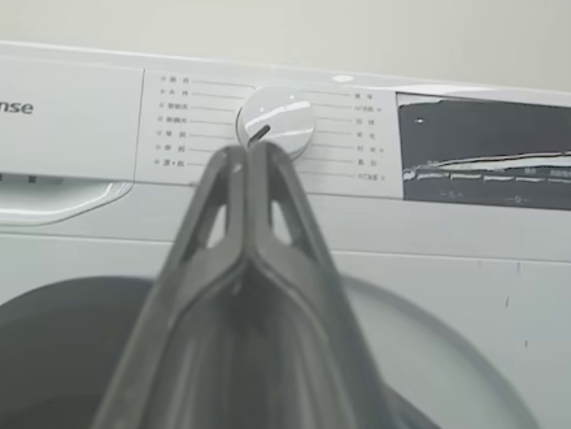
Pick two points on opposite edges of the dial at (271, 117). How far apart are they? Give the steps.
Physical size: about 6.2 cm
Edges: (238, 108), (315, 130)
Size in pixels = sqrt((315 - 238)^2 + (130 - 108)^2) = 80 px
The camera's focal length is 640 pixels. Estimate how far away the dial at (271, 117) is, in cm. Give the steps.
Depth = focal length * physical size / size in pixels = 640 * 6.2 / 80 = 49.6 cm
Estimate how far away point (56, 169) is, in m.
0.439
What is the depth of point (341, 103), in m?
0.492
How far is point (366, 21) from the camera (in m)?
1.121
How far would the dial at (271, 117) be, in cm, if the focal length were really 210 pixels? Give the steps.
Depth = focal length * physical size / size in pixels = 210 * 6.2 / 80 = 16.3 cm
